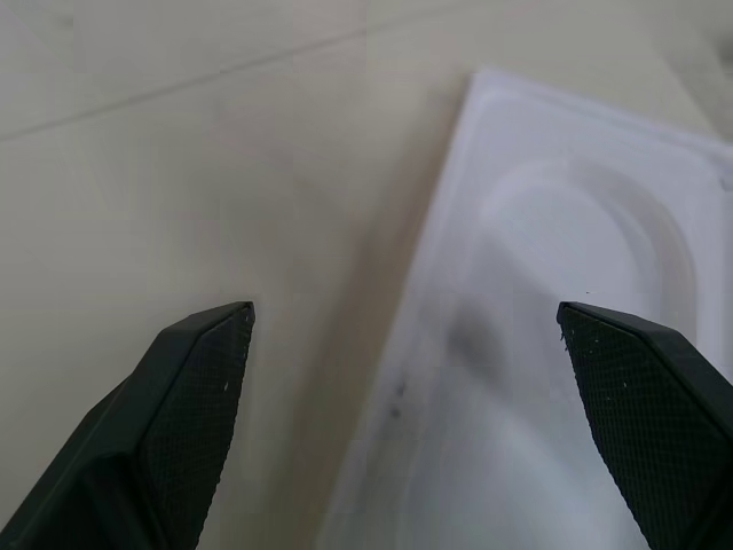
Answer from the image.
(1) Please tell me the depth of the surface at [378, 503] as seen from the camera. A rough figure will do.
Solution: roughly 9 cm
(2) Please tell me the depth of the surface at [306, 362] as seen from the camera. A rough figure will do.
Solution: roughly 10 cm
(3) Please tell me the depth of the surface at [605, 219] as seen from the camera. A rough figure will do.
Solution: roughly 13 cm
